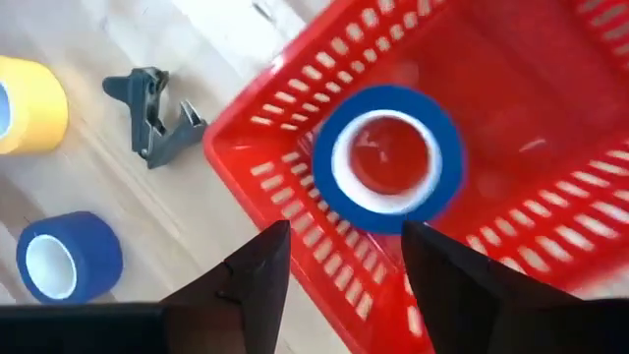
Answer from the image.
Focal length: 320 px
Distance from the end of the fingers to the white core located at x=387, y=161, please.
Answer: Around 5.4 centimeters to the white core located at x=387, y=161.
